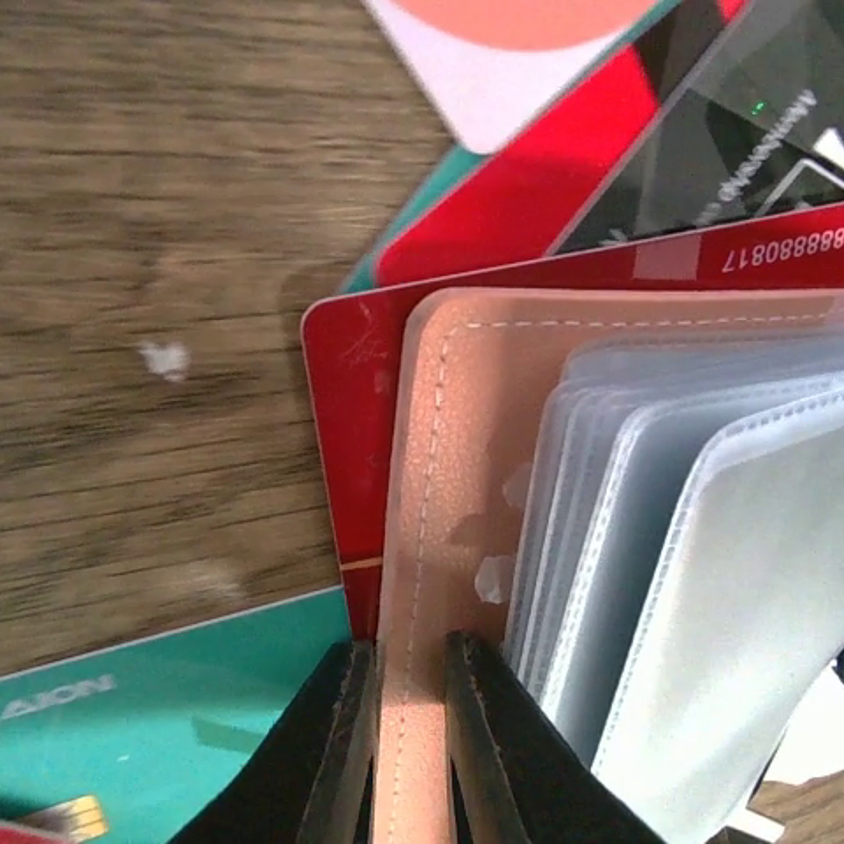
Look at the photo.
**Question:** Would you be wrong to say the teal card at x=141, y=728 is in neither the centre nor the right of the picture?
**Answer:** No

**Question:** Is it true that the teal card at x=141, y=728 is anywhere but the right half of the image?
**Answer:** Yes

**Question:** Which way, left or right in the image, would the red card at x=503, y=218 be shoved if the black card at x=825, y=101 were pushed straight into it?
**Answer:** Left

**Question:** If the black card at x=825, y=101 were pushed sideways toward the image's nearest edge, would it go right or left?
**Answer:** Right

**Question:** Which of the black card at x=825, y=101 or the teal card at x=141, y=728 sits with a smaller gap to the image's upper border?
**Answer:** The black card

